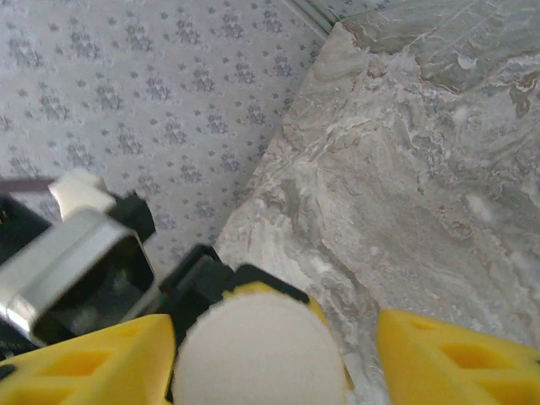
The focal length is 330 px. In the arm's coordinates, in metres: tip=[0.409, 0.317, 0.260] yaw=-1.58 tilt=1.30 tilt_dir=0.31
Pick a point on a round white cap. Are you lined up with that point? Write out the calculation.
Round white cap: pixel (259, 349)
Spot straight below the gripper: (274, 327)
Gap right in the picture ≈ 0.005 m, ignoring height (the point only appears left of the landing spot because of the viewpoint)
Gap up in the picture ≈ -0.009 m
Picture right, in the arm's axes = (cos(yaw), sin(yaw)) = (cos(-1.58), sin(-1.58)) = (-0.009, -1.000)
Picture up, in the arm's axes = (-sin(yaw), cos(yaw)) = (1.000, -0.009)
Move = gap right * picture right + gap up * picture up = 0.005 * (-0.009, -1.000) + (-0.009) * (1.000, -0.009) = (-0.009, -0.005) m
Goal = tip + move = (0.409, 0.317) + (-0.009, -0.005) = (0.400, 0.312) m
Length of the move = sqrt((-0.009)^2 + (-0.005)^2) = 0.010 m
Lined up (within 0.02 m)? 0.010 < 0.02, so yes
